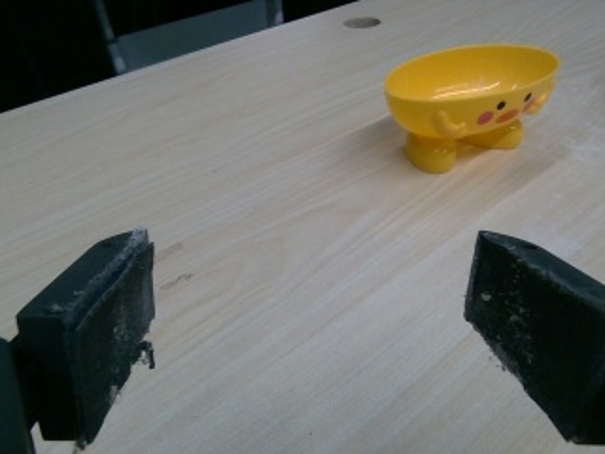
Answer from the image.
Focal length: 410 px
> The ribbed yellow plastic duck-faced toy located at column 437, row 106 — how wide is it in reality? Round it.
It measures about 10 cm.
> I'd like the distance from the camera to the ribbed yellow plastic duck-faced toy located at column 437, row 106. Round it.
The camera is 25 cm from the ribbed yellow plastic duck-faced toy located at column 437, row 106.
